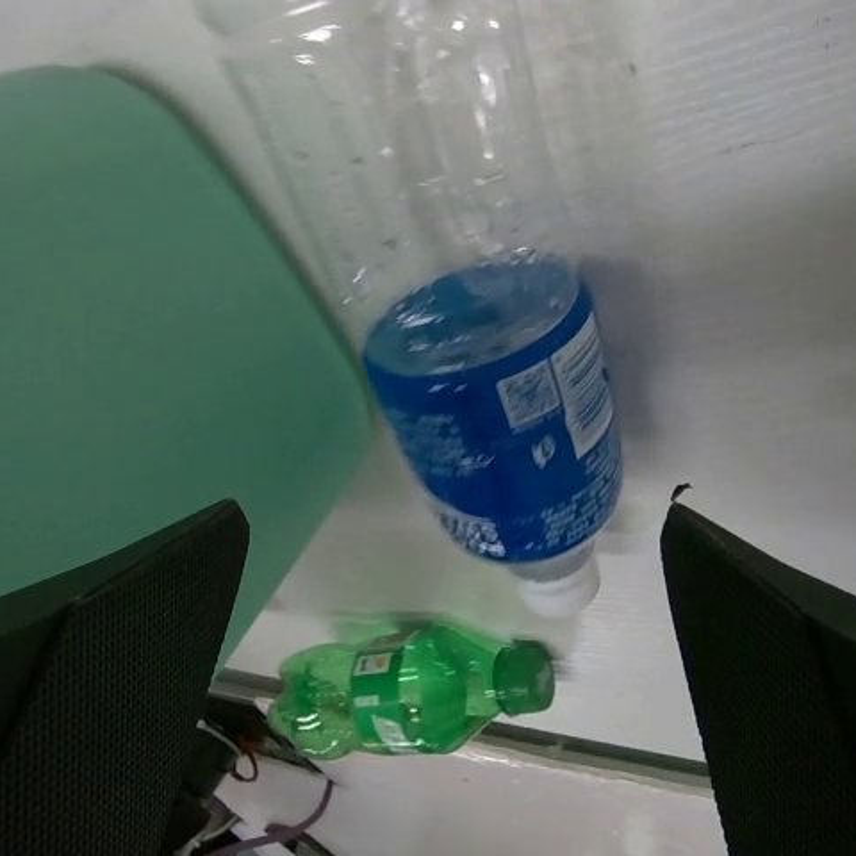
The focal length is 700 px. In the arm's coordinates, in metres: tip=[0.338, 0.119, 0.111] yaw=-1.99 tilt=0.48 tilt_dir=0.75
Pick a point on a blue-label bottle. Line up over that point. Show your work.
Blue-label bottle: at (509, 430)
Going straight down, the gripper lands at: (516, 427)
Error right in the picture: about -0.001 m
Error up in the picture: about -0.002 m
Picture right, in the arm's axes = (cos(yaw), sin(yaw)) = (cos(-1.99), sin(-1.99)) = (-0.407, -0.913)
Picture up, in the arm's axes = (-sin(yaw), cos(yaw)) = (0.913, -0.407)
Move = error right * picture right + error up * picture up = -0.001 * (-0.407, -0.913) + (-0.002) * (0.913, -0.407) = (-0.001, 0.002) m
Goal = tip + move = (0.338, 0.119) + (-0.001, 0.002) = (0.337, 0.121) m
Length of the move = sqrt((-0.001)^2 + 0.002^2) = 0.002 m
Lined up before moving (within 0.02 m)? 0.002 < 0.02, so yes
